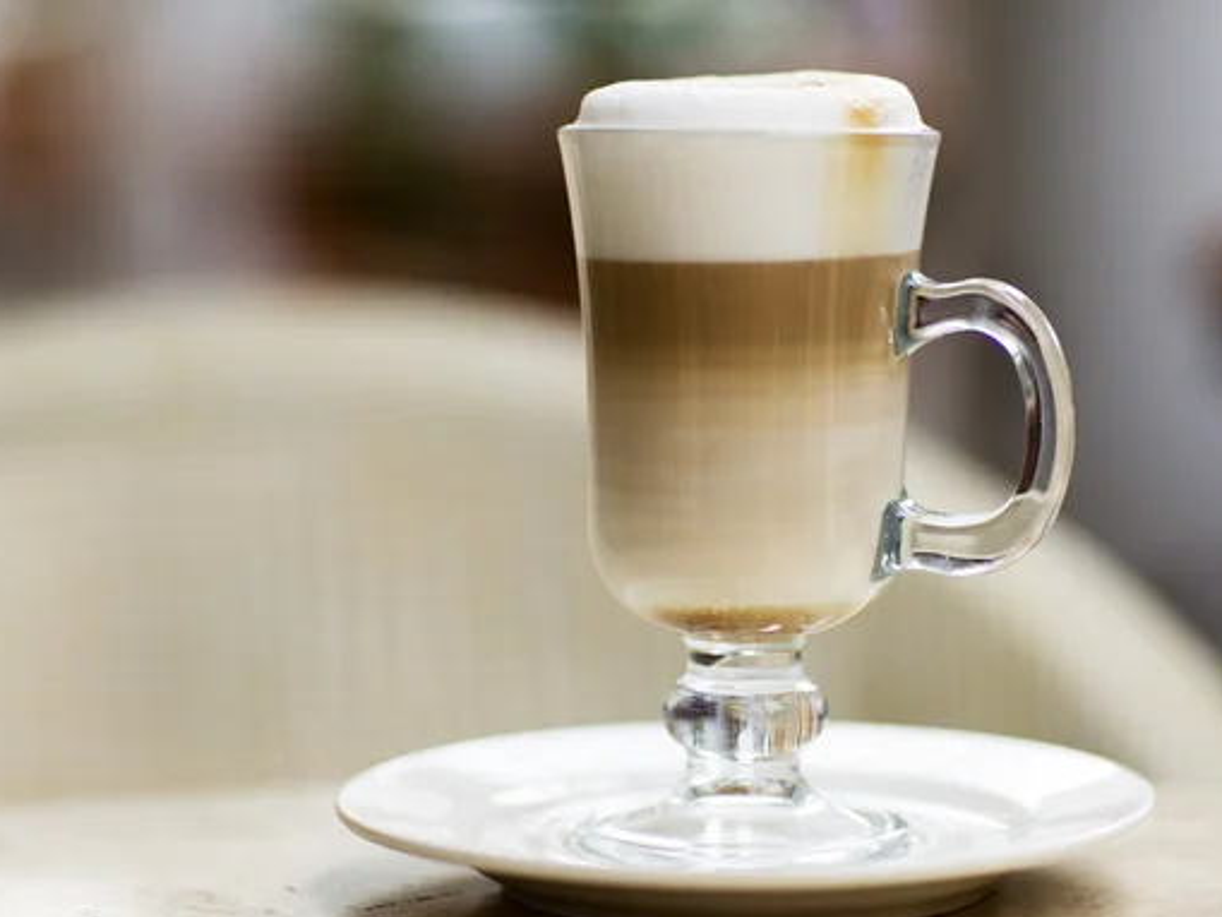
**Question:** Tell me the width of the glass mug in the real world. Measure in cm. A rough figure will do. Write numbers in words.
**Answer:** Nine centimetres.

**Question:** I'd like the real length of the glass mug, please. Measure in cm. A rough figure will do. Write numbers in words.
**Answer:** Fourteen centimetres.

